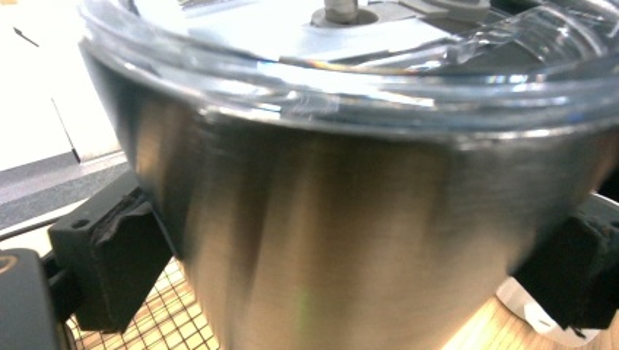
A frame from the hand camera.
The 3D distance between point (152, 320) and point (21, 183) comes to 1.56 m.
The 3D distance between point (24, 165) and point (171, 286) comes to 1.67 m.
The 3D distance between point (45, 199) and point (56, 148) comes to 0.34 m.
